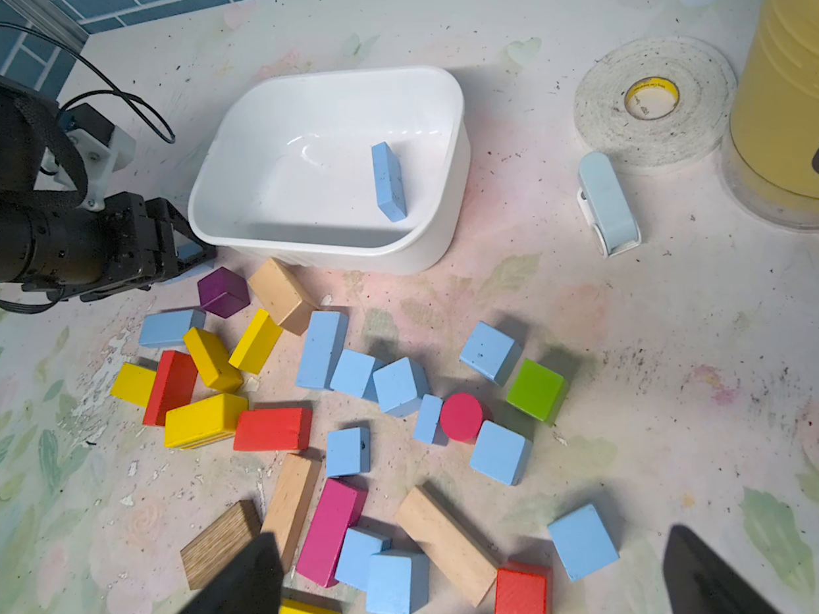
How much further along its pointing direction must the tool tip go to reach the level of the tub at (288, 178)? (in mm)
approx. 407 mm
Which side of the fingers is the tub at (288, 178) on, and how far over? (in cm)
left 18.7 cm
